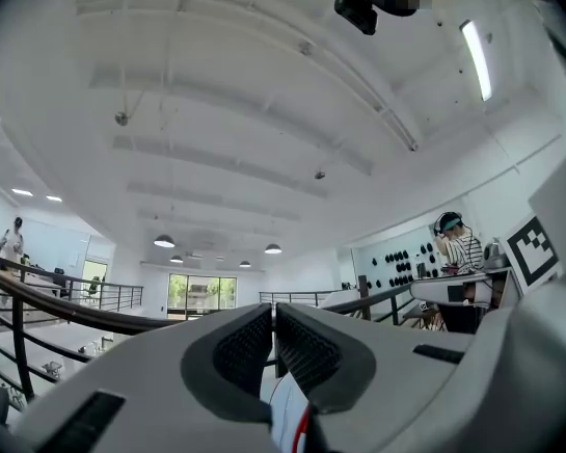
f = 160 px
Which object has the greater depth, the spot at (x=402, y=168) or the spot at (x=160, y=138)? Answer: spot at (x=402, y=168)
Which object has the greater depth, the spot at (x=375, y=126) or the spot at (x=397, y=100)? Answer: spot at (x=375, y=126)
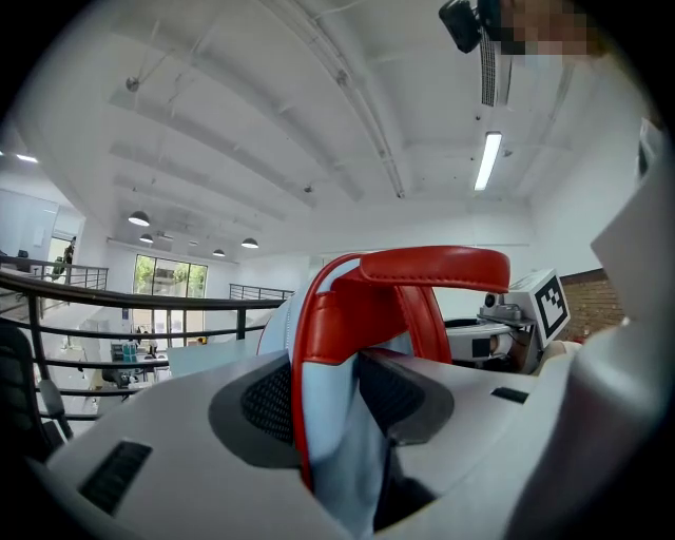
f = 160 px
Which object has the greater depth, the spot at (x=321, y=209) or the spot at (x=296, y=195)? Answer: spot at (x=321, y=209)
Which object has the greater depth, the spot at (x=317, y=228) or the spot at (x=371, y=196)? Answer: spot at (x=317, y=228)
